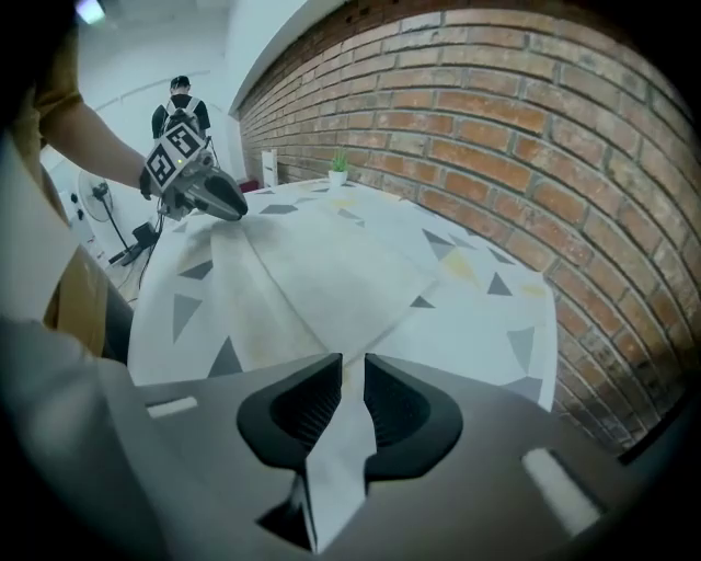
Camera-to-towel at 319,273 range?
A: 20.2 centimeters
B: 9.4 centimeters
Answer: A
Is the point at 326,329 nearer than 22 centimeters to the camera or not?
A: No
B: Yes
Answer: B
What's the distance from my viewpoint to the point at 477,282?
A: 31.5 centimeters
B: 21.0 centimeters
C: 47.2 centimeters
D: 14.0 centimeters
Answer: B
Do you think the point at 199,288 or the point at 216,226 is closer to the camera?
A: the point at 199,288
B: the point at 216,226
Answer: A
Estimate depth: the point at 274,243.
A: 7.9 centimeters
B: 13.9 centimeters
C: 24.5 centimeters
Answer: C
